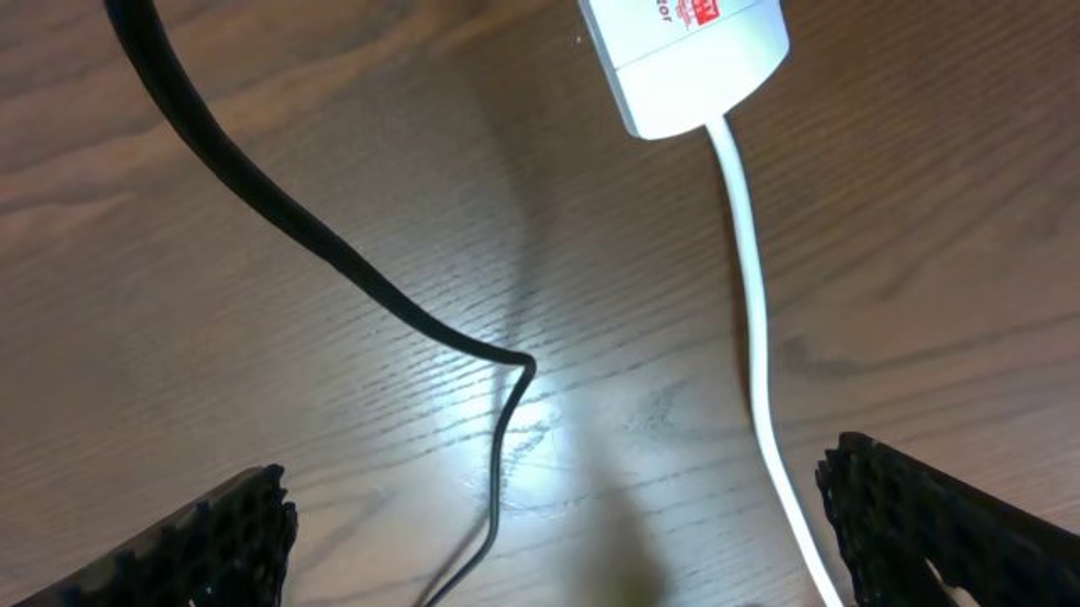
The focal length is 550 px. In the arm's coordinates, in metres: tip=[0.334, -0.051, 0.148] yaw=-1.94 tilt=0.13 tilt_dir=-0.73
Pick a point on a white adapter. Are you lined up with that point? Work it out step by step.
White adapter: pixel (692, 51)
Spot straight below the gripper: (520, 273)
Gap right in the picture ~ 0.060 m
Gap up in the picture ~ 0.088 m
Picture right, in the arm's axes = (cos(yaw), sin(yaw)) = (cos(-1.94), sin(-1.94)) = (-0.361, -0.933)
Picture up, in the arm's axes = (-sin(yaw), cos(yaw)) = (0.933, -0.361)
Move = gap right * picture right + gap up * picture up = 0.060 * (-0.361, -0.933) + 0.088 * (0.933, -0.361) = (0.060, -0.088) m
Target = tip + move = (0.334, -0.051) + (0.060, -0.088) = (0.394, -0.139) m
Distance to move = sqrt(0.060**2 + (-0.088)**2) = 0.107 m
Lined up (within 0.02 m)? 0.107 >= 0.02, so no
